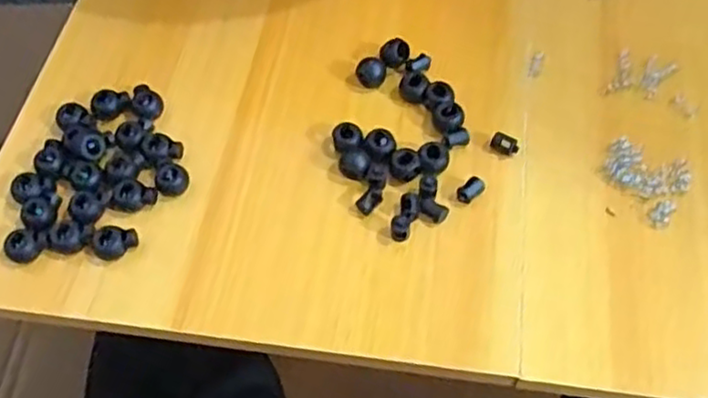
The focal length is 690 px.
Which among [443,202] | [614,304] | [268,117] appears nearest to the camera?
[614,304]

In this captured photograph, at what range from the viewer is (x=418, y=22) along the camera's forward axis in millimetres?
432

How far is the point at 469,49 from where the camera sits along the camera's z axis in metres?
0.42

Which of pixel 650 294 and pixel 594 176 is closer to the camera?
pixel 650 294

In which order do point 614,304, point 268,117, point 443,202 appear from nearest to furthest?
1. point 614,304
2. point 443,202
3. point 268,117

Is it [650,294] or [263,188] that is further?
[263,188]

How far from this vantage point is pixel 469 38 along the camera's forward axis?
421 mm

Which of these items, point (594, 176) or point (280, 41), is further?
point (280, 41)

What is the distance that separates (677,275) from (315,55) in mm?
238

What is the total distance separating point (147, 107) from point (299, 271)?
0.451 ft

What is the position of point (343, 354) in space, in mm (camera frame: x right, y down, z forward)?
(-5, 73, 323)

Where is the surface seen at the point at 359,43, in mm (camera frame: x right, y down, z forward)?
(4, -97, 428)

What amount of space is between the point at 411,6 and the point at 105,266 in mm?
244

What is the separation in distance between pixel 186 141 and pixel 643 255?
0.25 m

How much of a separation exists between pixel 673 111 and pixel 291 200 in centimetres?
21.9

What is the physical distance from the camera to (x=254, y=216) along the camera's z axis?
1.202 ft

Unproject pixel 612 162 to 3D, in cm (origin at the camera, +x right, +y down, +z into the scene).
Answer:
(13.8, -2.0, 36.7)

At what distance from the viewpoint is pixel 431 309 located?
0.33m

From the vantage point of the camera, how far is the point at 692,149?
0.37m

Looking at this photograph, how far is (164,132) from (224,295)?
108mm

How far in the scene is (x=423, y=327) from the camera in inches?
12.96

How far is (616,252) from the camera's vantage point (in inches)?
13.51

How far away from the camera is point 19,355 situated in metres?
0.60
